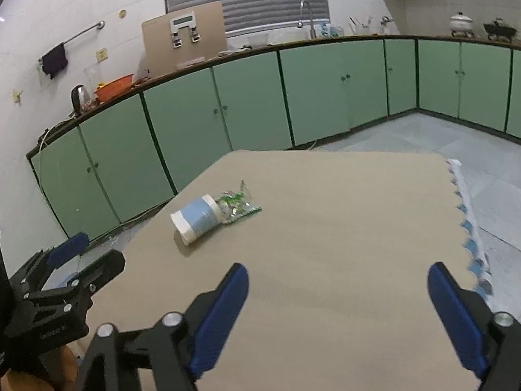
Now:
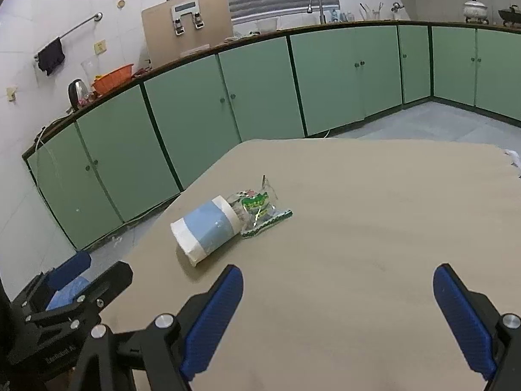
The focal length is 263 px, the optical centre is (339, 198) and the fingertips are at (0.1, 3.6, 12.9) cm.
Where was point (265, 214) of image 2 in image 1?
[241, 209]
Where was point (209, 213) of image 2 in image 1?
[199, 206]
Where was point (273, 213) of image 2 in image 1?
[247, 208]
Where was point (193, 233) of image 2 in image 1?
[187, 220]
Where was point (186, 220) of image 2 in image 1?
[182, 212]
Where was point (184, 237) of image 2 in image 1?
[181, 224]
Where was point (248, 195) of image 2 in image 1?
[229, 195]
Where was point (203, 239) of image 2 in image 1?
[194, 224]
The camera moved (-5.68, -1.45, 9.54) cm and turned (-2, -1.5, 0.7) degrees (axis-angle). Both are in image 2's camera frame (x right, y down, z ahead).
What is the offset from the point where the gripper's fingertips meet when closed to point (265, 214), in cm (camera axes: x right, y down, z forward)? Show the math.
Match in image 1: (241, 209)
Lens distortion: too large to triangulate
Depth: about 31.3 cm
Right of the camera: about -9.1 cm
Down from the camera: about 2.0 cm
Offset = (right, down, depth) - fingertips = (-9.1, 2.0, 31.3) - (0.1, 3.6, 12.9) = (-9.2, -1.6, 18.4) cm
Between the fingers? no
